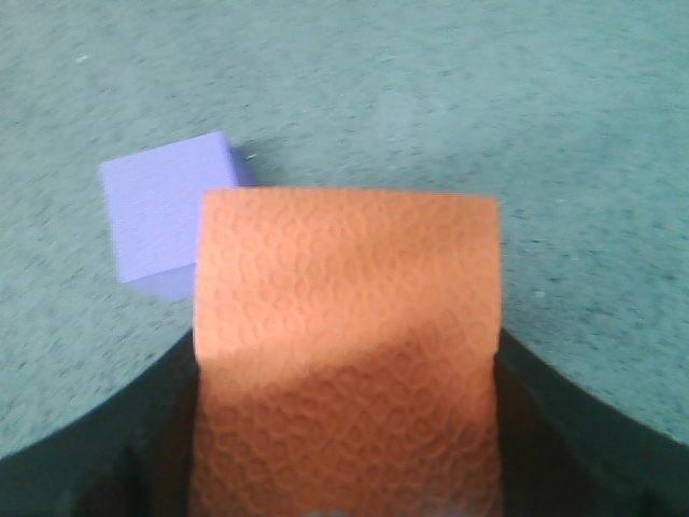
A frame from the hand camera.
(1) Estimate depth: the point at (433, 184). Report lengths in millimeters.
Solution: around 300 millimeters
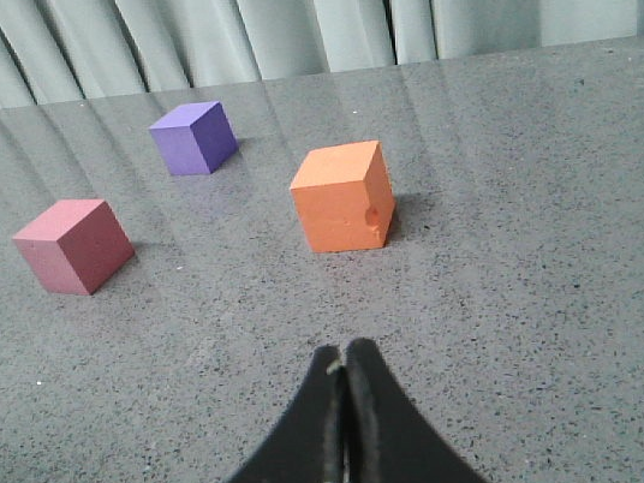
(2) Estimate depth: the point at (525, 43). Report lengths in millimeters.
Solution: around 697 millimeters
